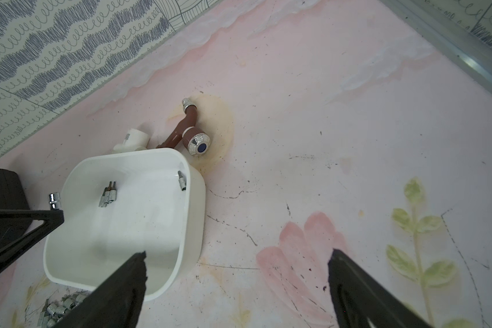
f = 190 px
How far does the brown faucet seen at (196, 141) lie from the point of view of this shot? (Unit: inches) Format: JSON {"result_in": 11.4}
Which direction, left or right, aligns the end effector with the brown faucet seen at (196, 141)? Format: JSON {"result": "left"}
